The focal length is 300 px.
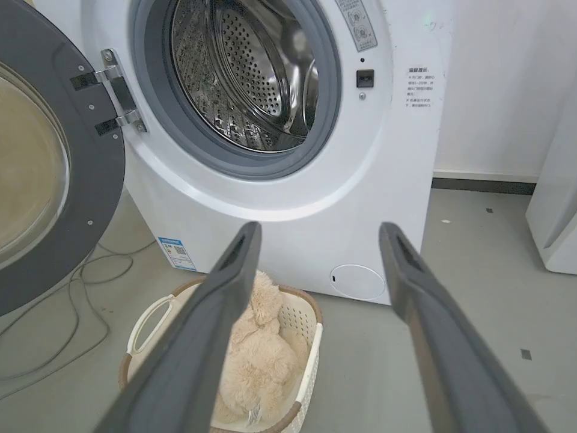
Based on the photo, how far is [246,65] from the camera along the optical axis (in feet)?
2.459

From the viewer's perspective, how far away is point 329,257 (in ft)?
1.881

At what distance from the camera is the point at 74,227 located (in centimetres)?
50.7

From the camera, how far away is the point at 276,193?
21.25 inches

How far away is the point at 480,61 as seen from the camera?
687 millimetres

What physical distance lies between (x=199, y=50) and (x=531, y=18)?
0.746m

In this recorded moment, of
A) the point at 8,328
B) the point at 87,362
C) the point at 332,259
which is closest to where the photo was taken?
the point at 332,259

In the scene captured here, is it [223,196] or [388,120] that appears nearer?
[388,120]

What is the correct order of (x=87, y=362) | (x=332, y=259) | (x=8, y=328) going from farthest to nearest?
(x=8, y=328)
(x=87, y=362)
(x=332, y=259)

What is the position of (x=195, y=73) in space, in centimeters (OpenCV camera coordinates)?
(-19.0, -29.3, 61.6)

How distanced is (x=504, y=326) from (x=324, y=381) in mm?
380

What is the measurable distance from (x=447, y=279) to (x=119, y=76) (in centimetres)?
77.1

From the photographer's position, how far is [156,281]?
2.712 feet

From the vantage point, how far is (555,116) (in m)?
0.692

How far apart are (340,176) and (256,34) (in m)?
0.487

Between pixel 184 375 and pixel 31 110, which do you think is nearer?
pixel 184 375

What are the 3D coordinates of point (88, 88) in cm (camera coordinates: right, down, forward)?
(-30.9, -19.8, 47.2)

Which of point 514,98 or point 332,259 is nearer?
point 332,259

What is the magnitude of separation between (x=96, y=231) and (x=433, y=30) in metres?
0.589

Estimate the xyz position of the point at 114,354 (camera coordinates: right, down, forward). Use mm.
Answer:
(-379, 302, 671)

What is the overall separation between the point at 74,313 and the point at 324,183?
746 millimetres

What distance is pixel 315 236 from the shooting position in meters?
0.550

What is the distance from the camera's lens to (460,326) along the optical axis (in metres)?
0.069
